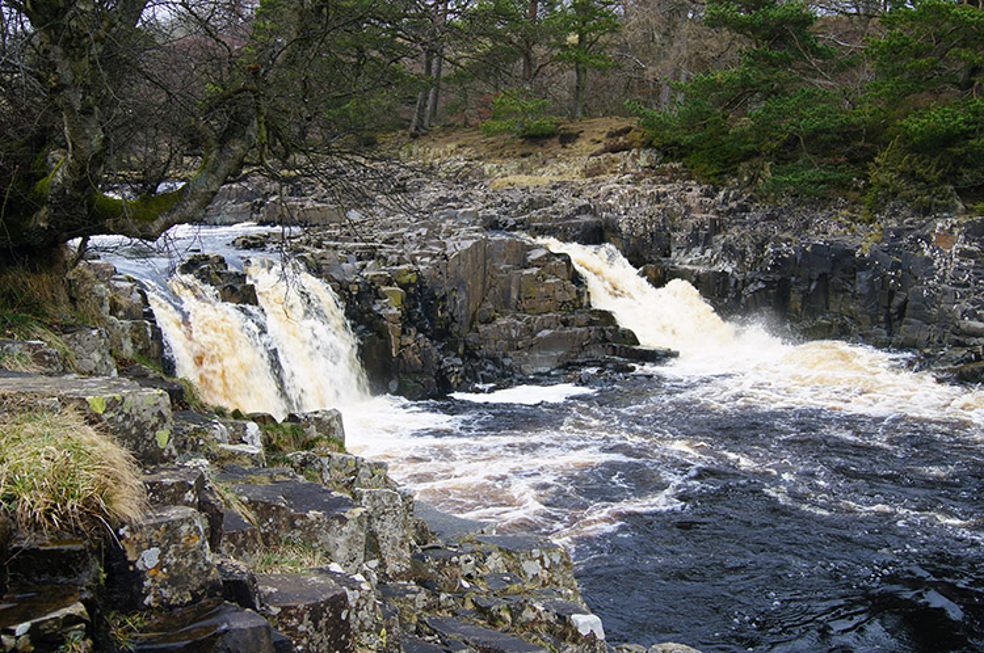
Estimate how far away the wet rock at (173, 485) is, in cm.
369.5
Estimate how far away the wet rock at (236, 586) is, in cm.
346.5
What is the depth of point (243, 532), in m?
4.16
